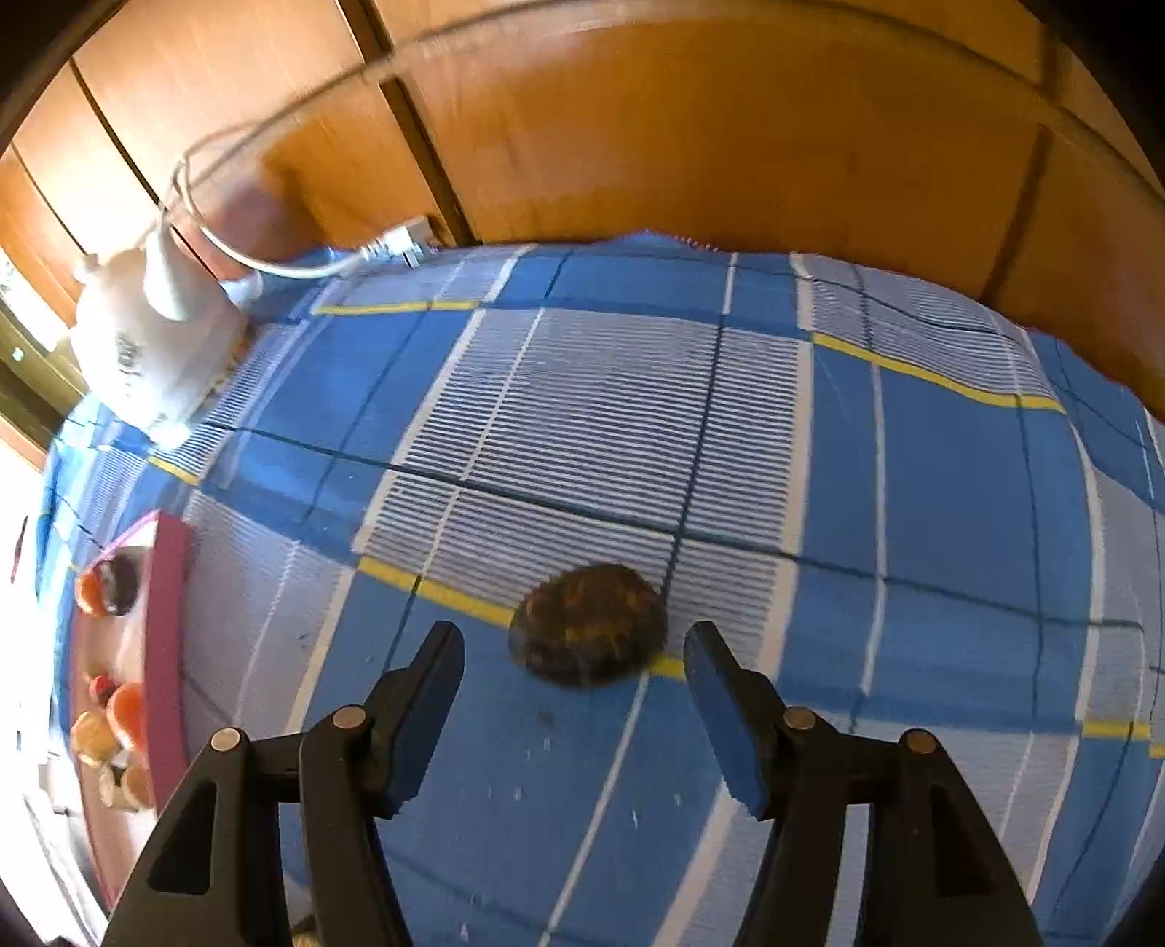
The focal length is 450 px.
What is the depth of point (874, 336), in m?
0.174
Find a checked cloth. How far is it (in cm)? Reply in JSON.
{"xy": [947, 511], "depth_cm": 13.6}
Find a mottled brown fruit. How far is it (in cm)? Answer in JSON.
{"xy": [588, 625], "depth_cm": 11.9}
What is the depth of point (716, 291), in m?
0.201
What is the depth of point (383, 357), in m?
0.236
